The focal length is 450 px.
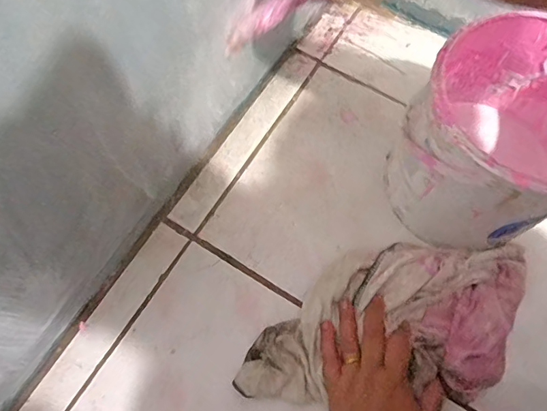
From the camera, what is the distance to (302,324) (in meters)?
0.47

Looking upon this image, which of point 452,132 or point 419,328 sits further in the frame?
point 419,328

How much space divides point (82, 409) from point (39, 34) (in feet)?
1.20

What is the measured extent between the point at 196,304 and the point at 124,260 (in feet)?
0.31

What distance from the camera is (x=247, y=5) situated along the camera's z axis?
0.45m

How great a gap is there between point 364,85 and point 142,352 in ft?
1.39

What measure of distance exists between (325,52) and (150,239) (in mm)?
338

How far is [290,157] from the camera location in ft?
1.84

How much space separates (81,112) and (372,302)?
1.068ft

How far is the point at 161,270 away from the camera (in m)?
0.51

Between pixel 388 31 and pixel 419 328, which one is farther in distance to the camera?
pixel 388 31

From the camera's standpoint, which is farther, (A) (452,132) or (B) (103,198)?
(B) (103,198)

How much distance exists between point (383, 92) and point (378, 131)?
0.06 m

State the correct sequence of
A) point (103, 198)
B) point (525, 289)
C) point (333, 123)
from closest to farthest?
point (103, 198) → point (525, 289) → point (333, 123)

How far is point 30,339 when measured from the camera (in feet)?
1.38

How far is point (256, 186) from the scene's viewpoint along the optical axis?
1.806 ft

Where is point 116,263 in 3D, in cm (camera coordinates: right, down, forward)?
(-17.0, 6.3, 49.0)

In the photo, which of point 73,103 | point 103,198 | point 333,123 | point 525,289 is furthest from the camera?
point 333,123

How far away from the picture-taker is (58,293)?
1.379ft

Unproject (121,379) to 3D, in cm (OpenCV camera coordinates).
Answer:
(-15.6, 17.9, 46.4)

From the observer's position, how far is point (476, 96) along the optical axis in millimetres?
515

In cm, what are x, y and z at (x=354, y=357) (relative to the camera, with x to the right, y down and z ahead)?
(7.9, 14.8, 44.0)

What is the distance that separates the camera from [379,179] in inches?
21.48
